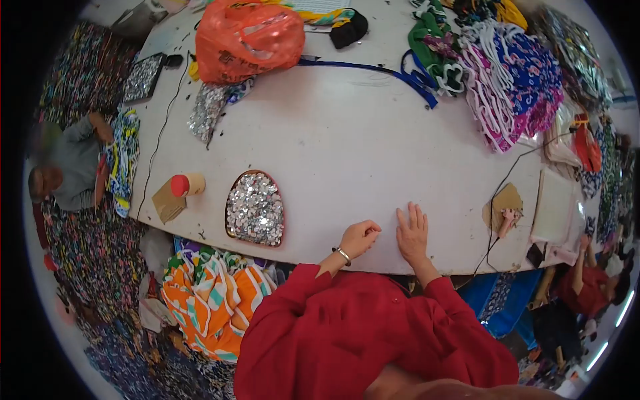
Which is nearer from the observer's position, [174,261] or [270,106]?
[270,106]

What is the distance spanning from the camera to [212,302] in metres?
0.410

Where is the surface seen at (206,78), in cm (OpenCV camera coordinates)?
(-38.7, -34.2, 44.3)

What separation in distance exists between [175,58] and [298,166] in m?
0.732

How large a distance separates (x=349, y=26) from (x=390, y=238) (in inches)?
24.64

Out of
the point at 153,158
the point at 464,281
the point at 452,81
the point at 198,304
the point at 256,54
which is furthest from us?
the point at 464,281

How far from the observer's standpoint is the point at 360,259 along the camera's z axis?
583 mm

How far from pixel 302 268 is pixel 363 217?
0.224m

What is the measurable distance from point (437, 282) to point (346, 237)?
24.6cm

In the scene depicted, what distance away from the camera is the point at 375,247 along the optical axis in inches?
22.50

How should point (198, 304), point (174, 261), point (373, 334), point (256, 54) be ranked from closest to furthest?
1. point (373, 334)
2. point (256, 54)
3. point (198, 304)
4. point (174, 261)

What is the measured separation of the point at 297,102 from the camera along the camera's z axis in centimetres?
52.2

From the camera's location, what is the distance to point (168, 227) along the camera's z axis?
1.887ft

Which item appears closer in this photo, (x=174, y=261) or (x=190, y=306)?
(x=190, y=306)

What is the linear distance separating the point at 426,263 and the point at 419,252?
3.5 cm

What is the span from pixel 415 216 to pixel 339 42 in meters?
0.537

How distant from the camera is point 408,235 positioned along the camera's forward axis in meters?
0.512

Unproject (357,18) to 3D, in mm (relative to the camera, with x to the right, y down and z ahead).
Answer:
(60, -517, 435)

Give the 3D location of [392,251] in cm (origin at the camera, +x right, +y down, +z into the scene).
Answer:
(16.4, 16.8, 57.5)

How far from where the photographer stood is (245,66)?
0.392 metres

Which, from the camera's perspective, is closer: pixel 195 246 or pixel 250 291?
pixel 250 291

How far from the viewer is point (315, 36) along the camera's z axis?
47.7 cm

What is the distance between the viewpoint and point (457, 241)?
0.566 m
